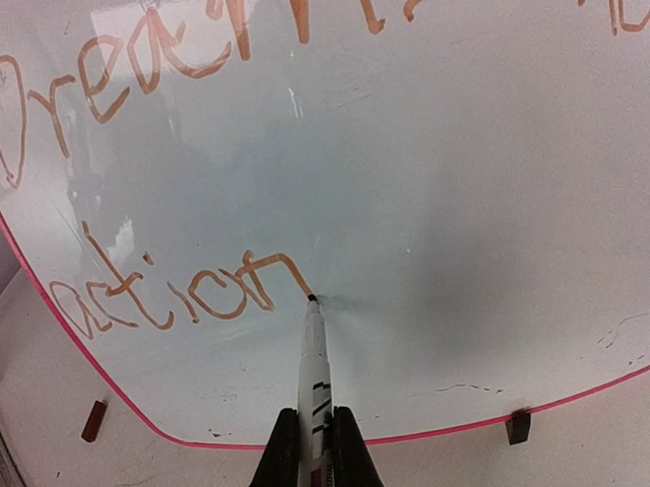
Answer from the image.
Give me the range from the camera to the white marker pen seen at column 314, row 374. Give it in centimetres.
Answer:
Roughly 10.1 cm
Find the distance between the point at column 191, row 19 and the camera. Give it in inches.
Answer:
Roughly 3.6 in
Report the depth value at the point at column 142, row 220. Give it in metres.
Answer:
Roughly 0.129 m
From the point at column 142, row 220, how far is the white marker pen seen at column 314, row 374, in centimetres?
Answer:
Roughly 9.0 cm
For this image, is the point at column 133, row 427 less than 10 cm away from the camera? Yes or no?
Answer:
No
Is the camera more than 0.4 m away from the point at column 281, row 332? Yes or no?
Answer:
No
